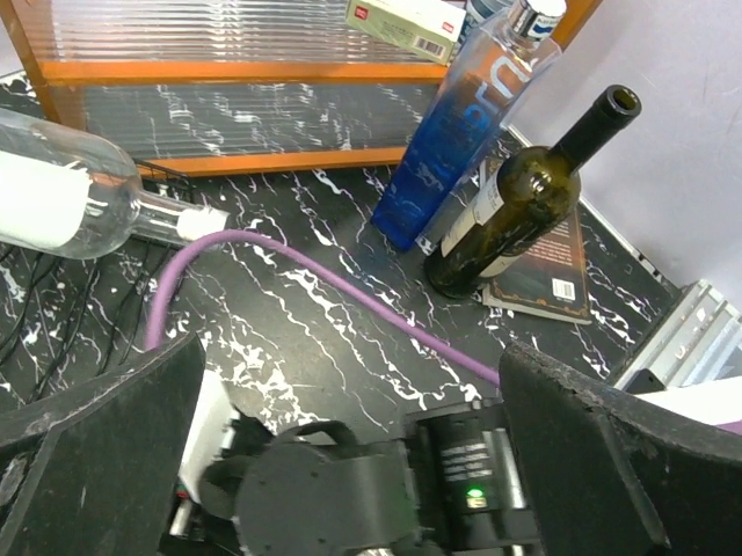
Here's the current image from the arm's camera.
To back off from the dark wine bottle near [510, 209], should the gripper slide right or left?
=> left
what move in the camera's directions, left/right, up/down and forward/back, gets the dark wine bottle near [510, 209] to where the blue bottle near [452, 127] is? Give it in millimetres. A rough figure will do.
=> left: 51, up: 70 and back: 3
